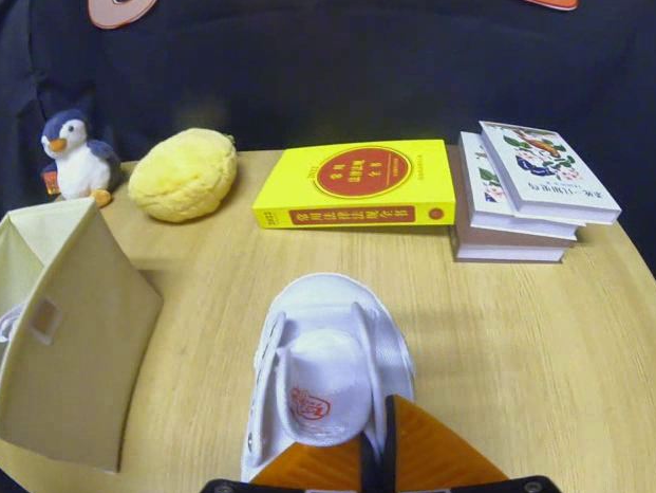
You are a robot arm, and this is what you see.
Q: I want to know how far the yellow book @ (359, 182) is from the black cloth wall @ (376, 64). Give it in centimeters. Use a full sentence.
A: distance from the yellow book @ (359, 182) to the black cloth wall @ (376, 64) is roughly 30.4 cm
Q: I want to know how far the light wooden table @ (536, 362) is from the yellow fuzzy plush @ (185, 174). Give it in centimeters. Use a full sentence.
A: distance from the light wooden table @ (536, 362) to the yellow fuzzy plush @ (185, 174) is roughly 49.1 cm
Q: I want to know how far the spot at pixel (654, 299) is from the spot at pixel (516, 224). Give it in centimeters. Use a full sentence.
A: distance from the spot at pixel (654, 299) to the spot at pixel (516, 224) is roughly 25.2 cm
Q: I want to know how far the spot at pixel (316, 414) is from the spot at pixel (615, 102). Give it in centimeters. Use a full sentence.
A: distance from the spot at pixel (316, 414) to the spot at pixel (615, 102) is roughly 78.8 cm
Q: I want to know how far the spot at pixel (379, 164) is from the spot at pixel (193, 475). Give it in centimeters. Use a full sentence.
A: distance from the spot at pixel (379, 164) to the spot at pixel (193, 475) is roughly 47.0 cm
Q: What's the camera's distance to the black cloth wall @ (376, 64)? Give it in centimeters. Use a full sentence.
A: Along the camera's viewing axis, the black cloth wall @ (376, 64) is 54.1 cm out.
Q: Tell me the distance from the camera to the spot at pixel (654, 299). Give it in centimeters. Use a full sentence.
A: The camera sees the spot at pixel (654, 299) at a depth of 30.9 cm.
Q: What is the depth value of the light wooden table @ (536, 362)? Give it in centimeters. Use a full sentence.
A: The light wooden table @ (536, 362) has a depth from the camera of 28.3 cm.
